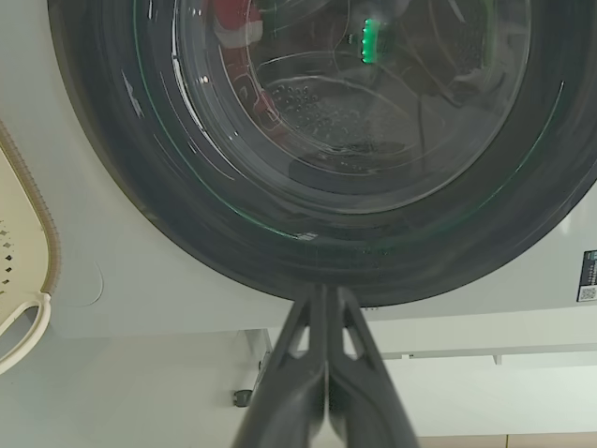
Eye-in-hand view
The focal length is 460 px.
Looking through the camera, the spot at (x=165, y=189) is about 42 centimetres away.
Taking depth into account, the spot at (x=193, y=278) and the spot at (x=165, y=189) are 14 centimetres apart.
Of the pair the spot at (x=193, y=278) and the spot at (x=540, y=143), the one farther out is the spot at (x=193, y=278).
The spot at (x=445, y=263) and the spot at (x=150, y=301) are 34 centimetres apart.
